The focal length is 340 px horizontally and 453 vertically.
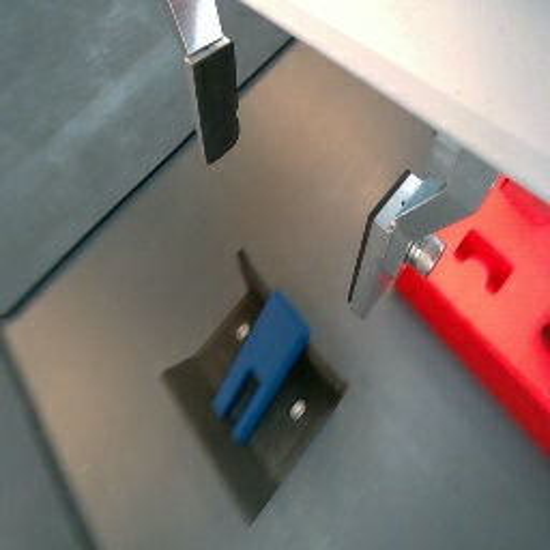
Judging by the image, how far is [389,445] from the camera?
296 millimetres

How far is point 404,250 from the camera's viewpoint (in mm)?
101

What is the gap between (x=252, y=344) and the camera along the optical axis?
276mm

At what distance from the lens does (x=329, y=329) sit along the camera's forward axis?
0.331 m

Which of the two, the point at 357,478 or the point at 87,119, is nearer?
the point at 357,478

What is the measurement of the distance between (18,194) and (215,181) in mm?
207

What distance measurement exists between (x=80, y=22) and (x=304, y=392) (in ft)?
1.198

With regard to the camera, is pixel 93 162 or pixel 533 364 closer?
pixel 533 364

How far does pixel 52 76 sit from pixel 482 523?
1.677 feet

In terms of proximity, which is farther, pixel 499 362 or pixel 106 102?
pixel 106 102

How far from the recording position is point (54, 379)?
1.114 ft

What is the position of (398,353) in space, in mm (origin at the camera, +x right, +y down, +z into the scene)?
(124, 56, 318)

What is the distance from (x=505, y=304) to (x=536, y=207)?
7.4 centimetres

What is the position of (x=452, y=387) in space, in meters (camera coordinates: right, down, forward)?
(0.168, 0.078, 0.305)

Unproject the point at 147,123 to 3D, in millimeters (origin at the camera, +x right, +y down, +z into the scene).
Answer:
(-141, -132, 388)

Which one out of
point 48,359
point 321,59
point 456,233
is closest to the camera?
point 456,233

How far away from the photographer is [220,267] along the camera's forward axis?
1.181ft

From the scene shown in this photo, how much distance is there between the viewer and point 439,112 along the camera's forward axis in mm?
66

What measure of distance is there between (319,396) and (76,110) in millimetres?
337

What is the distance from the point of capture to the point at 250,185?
38.7 centimetres

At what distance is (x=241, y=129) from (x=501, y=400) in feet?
1.127

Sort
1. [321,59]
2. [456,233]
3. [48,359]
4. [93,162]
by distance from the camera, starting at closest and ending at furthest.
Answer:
[456,233] → [48,359] → [93,162] → [321,59]

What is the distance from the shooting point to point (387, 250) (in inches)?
4.16
